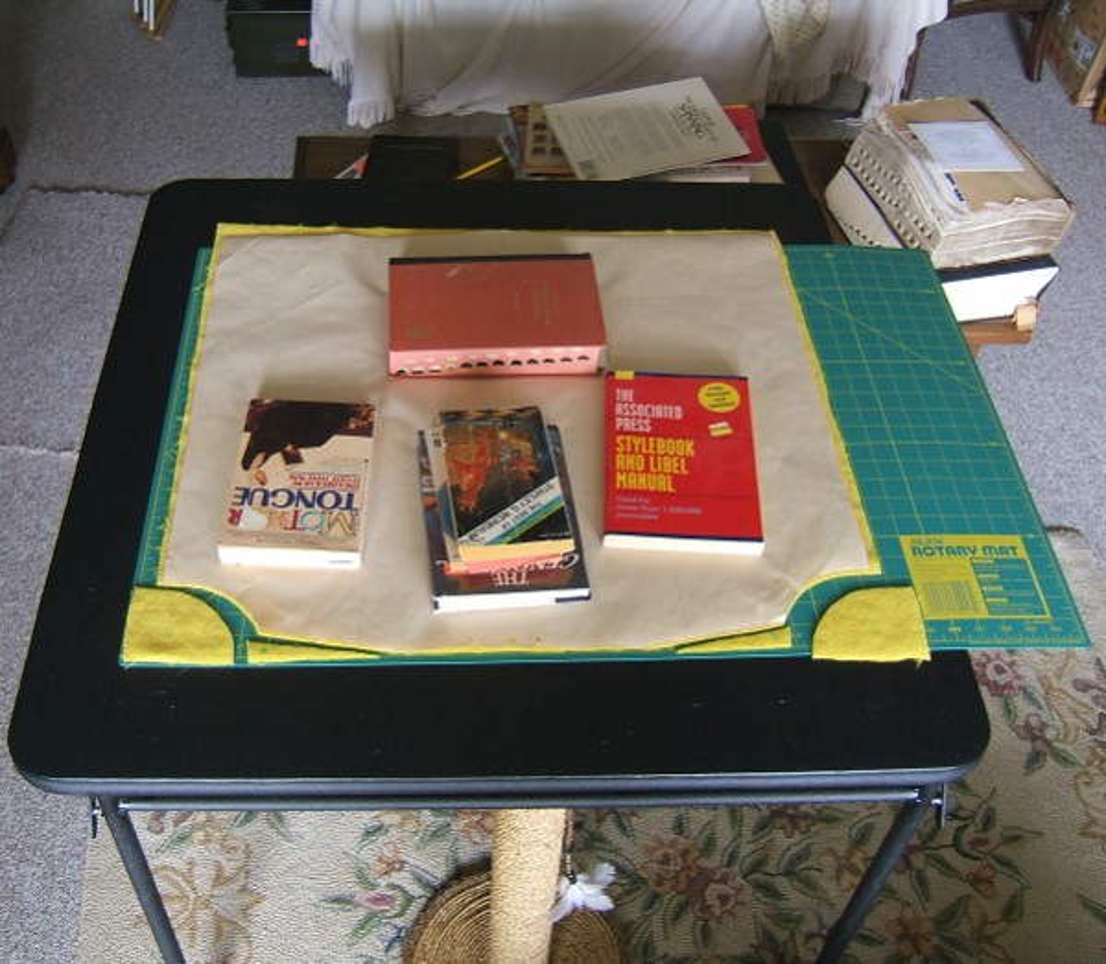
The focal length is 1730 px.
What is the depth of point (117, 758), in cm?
161.6
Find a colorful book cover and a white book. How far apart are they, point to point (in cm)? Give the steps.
Colorful book cover: at (494, 316), depth: about 188.2 cm
White book: at (644, 131), depth: about 247.6 cm
Offset in the image plane: about 37.5 cm
Depth offset = 247.6 - 188.2 = 59.4 cm
Distance = sqrt(offset in the image plane^2 + depth offset^2) = sqrt(37.5^2 + 59.4^2) = 70.2 cm
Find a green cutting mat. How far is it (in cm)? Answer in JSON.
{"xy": [931, 454], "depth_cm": 187.2}
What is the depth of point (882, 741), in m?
1.66
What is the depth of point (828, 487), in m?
1.83
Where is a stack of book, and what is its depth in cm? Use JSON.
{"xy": [953, 198], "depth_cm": 259.0}
